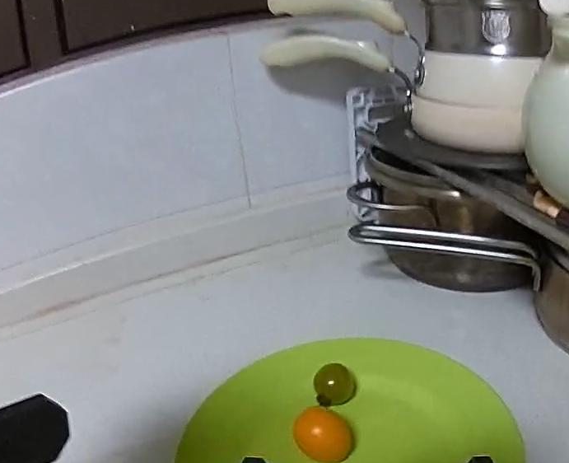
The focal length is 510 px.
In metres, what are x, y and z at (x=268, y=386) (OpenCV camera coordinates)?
(-0.013, 0.111, 0.356)

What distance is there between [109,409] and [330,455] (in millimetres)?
195

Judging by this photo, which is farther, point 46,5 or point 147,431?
point 46,5

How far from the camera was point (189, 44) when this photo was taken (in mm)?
498

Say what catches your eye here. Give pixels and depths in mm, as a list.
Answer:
- green tomato [333, 382]: 337 mm
- lime-green plate [467, 426]: 295 mm

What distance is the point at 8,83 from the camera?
48.7 cm

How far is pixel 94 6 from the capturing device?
507mm

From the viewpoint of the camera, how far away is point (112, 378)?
0.415 meters

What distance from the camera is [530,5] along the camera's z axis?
0.365 meters

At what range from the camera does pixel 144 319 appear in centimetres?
49.3

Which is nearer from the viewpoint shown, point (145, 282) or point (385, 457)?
point (385, 457)

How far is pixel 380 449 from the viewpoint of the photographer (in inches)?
11.81

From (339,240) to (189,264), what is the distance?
0.173 metres

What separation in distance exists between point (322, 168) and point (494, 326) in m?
0.280

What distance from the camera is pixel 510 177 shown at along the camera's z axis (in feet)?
1.218

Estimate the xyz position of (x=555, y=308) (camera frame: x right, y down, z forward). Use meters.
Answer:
(0.215, 0.056, 0.361)

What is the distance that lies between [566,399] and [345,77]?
407 millimetres

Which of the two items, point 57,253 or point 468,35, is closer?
point 468,35
